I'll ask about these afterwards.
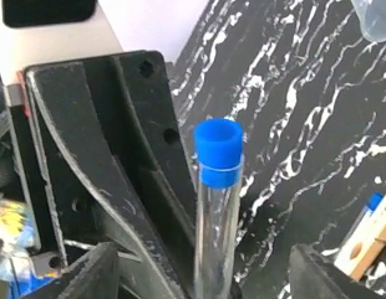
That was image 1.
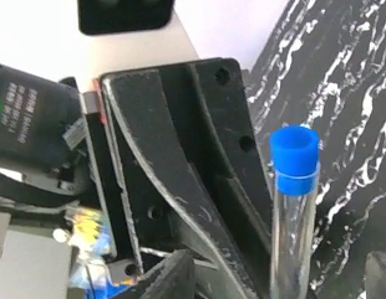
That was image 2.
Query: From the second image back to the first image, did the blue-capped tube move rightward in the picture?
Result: No.
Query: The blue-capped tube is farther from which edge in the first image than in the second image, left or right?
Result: Right.
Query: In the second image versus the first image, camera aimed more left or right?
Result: Left.
